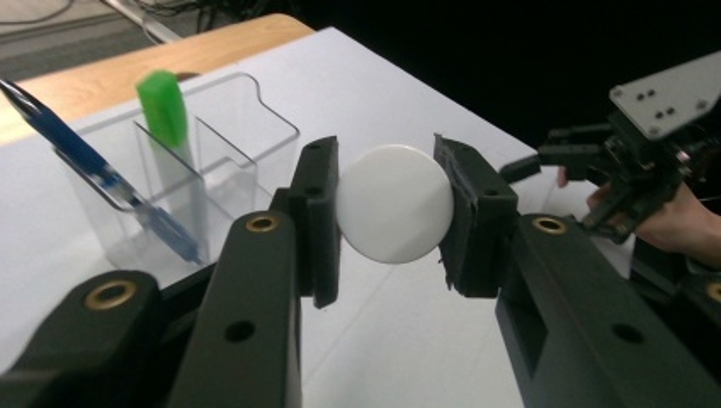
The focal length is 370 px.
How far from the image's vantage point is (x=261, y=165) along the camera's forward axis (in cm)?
24.1

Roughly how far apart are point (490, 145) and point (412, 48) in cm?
84.6

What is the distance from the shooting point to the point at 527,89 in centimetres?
105.2

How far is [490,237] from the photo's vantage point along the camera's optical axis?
0.086 meters

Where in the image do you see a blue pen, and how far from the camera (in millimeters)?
(94, 174), 193 millimeters

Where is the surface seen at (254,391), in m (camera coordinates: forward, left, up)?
(0.045, 0.013, -0.023)

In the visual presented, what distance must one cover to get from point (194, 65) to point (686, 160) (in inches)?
19.79

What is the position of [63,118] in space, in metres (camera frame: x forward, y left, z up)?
(0.348, 0.282, 0.082)

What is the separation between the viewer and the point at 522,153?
48.4cm

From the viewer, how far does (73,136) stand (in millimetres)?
182

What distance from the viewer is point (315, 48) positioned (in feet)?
1.690

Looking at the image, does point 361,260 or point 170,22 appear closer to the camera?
point 361,260

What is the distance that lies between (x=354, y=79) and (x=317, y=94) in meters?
0.071

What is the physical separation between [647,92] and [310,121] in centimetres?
30.3

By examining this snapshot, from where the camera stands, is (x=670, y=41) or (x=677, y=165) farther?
(x=670, y=41)

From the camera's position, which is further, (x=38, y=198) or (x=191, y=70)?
(x=191, y=70)

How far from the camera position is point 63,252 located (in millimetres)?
250

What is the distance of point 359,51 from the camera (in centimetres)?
54.2
